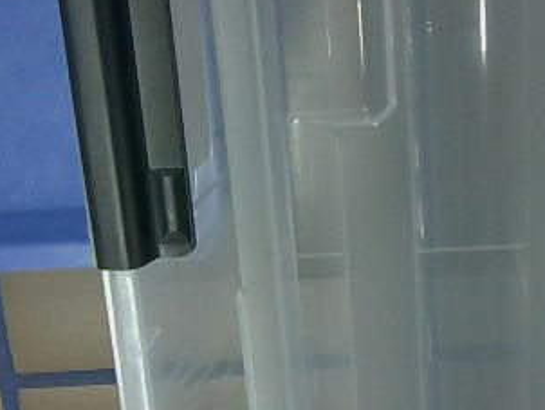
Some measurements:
Tell me the distance between the camera and pixel [132, 111]. I need it in centimeters. Answer: 26.7 centimetres
Which is closer to the camera if you compare pixel [129, 127] and pixel [82, 226]? Answer: Pixel [129, 127]
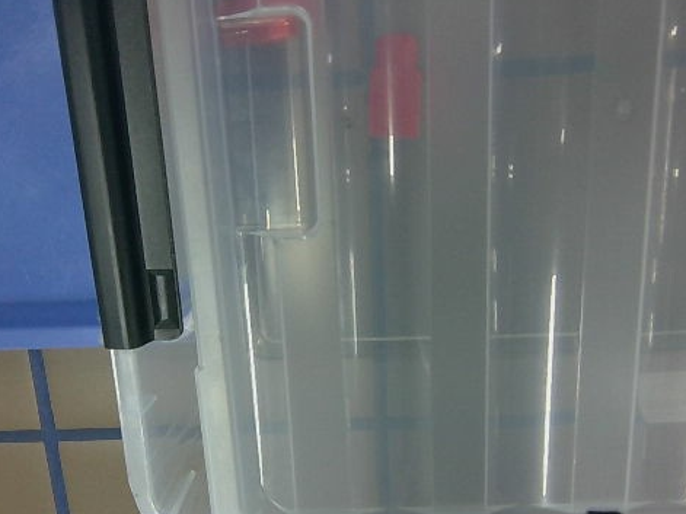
Tell me the distance between the camera and pixel [130, 437]. I need it in centimeters. Answer: 29.4 centimetres
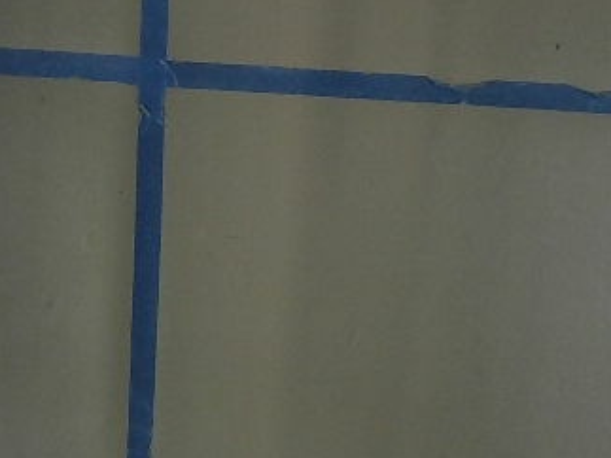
Tell me the distance between the camera and pixel [29, 148]. I need it in centimeters. Answer: 33.4 centimetres
